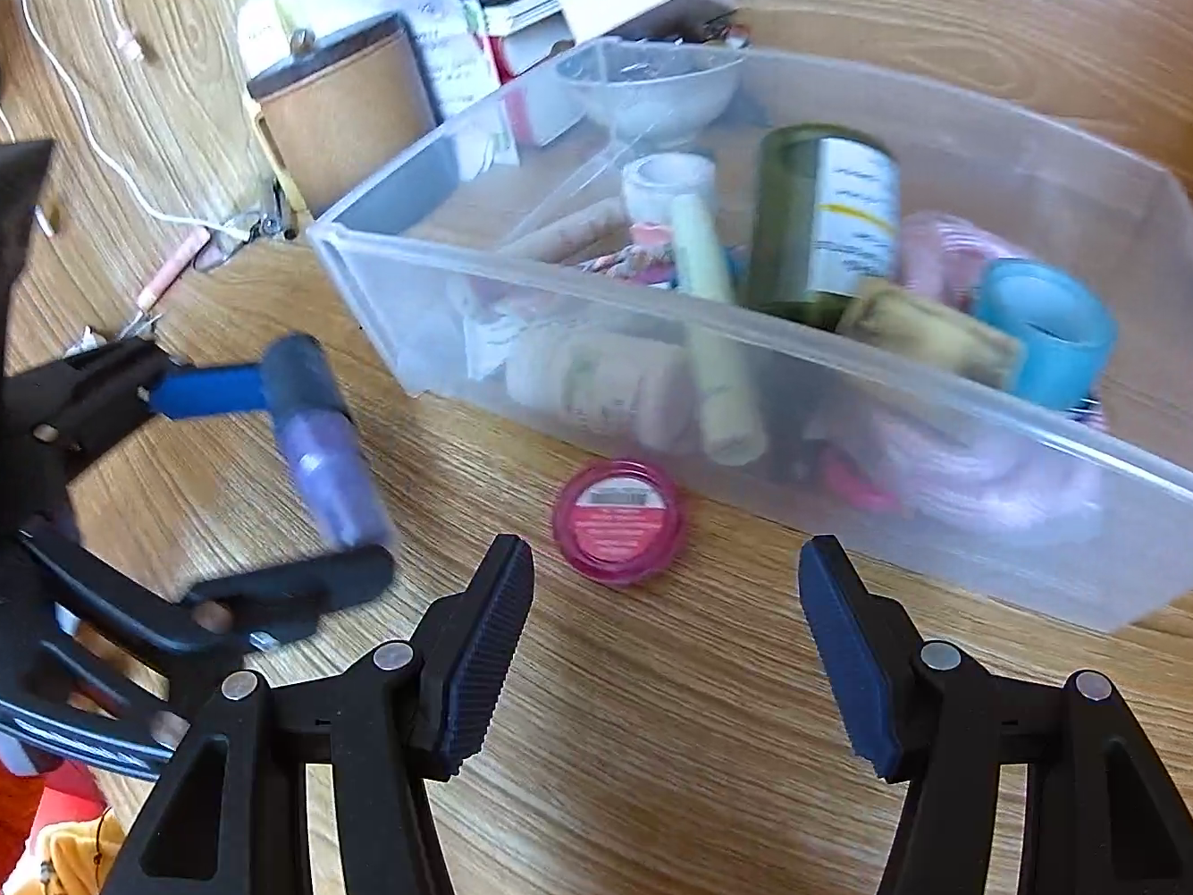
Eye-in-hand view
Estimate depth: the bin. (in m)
about 0.110m
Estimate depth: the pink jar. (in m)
about 0.144m
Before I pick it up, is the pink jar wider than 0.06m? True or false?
false
